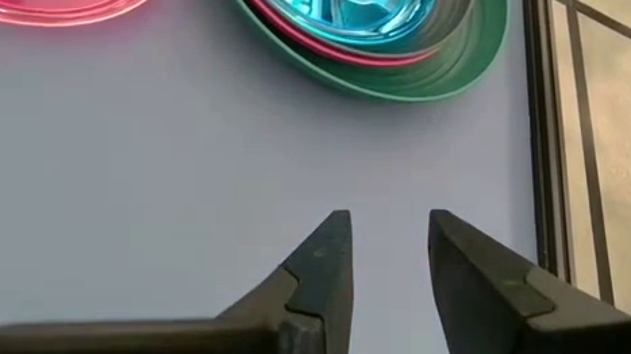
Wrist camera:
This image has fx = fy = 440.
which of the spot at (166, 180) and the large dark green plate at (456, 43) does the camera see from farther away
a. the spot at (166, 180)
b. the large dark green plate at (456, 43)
b. the large dark green plate at (456, 43)
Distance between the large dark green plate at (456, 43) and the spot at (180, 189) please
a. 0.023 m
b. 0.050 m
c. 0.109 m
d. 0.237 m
d. 0.237 m
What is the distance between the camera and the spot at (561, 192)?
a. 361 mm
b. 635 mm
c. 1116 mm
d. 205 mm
a. 361 mm
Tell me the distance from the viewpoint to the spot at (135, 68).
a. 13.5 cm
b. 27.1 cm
b. 27.1 cm
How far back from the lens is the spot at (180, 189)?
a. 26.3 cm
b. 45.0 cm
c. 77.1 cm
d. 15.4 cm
a. 26.3 cm
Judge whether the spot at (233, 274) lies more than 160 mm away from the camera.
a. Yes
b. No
a. Yes
